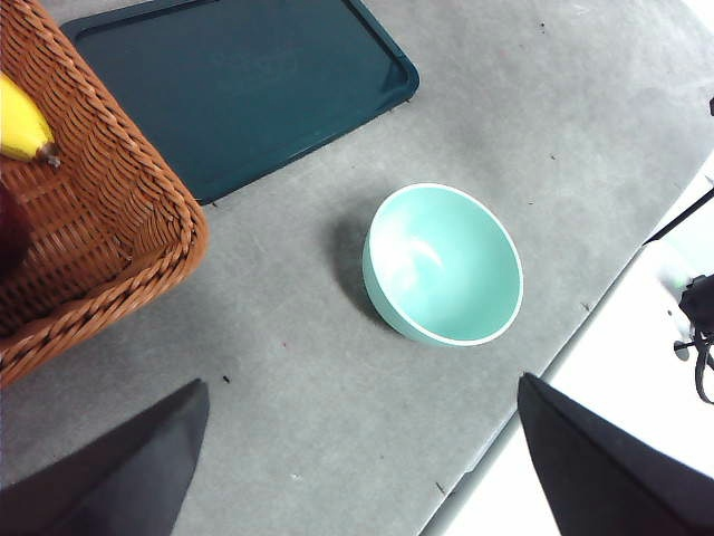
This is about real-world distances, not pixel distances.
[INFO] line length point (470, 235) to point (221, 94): 21.9 centimeters
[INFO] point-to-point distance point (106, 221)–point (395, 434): 23.0 centimeters
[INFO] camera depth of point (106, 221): 31.1 centimeters
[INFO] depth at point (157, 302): 31.5 centimeters
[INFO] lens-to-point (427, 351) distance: 37.9 centimeters
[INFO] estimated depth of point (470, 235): 39.2 centimeters
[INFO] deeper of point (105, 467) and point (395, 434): point (395, 434)
